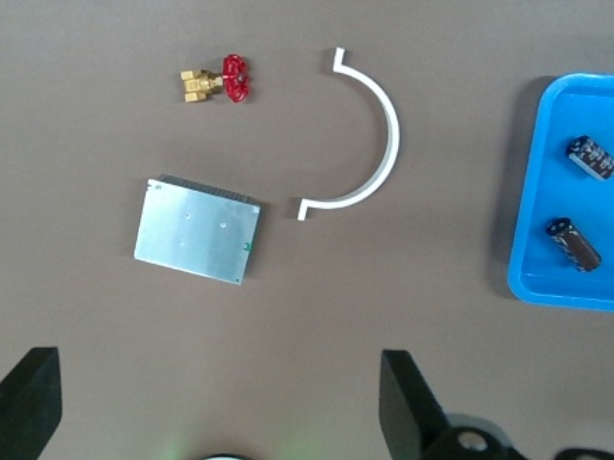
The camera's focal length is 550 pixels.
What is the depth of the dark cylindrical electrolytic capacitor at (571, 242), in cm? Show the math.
Physical size ≈ 7.2 cm
Edge pixels: (553, 220), (595, 269)
Size in pixels = √((595 − 553)² + (269 − 220)²) = 65 px
Depth = focal length × physical size / size in pixels = 550 × 7.2 / 65 = 60.9 cm
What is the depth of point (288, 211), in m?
0.647
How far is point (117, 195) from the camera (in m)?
0.657
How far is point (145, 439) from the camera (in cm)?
72.5
